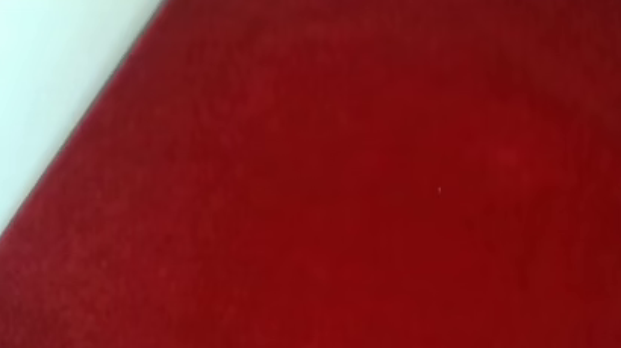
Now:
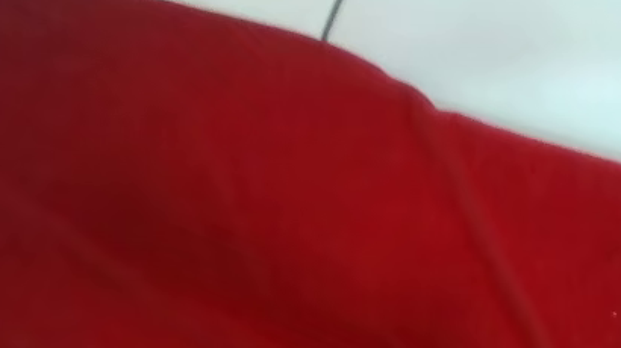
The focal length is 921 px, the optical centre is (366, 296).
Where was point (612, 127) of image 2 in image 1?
out of view
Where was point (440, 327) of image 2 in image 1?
out of view
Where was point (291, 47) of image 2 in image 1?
out of view
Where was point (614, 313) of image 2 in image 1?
out of view
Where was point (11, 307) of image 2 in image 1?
[563, 153]
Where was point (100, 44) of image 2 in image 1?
out of view
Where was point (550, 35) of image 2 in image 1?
out of view
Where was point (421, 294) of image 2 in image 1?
out of view
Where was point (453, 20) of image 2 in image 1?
out of view
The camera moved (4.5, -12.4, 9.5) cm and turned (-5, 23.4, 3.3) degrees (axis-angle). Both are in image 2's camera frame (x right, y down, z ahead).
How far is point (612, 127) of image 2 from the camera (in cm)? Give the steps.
Match in image 1: out of view, so can't triangulate
Depth by eye ≈ 58.4 cm
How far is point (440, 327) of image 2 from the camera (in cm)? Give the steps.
Match in image 1: out of view, so can't triangulate
Depth by eye ≈ 46.9 cm
